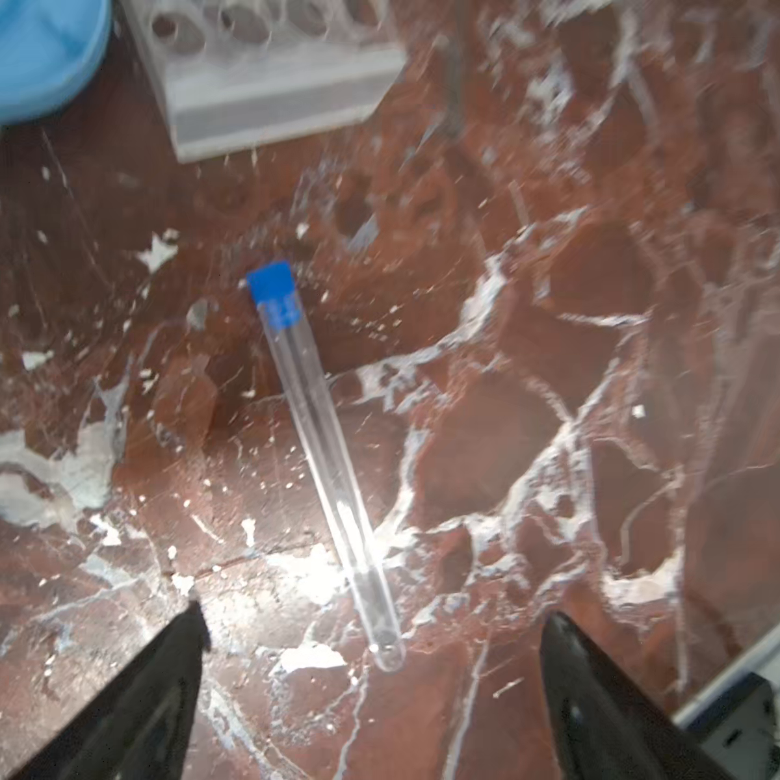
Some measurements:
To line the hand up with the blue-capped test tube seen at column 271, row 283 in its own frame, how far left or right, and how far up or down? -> left 1.3 inches, up 2.0 inches
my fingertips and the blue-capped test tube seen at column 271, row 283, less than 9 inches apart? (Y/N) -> Y
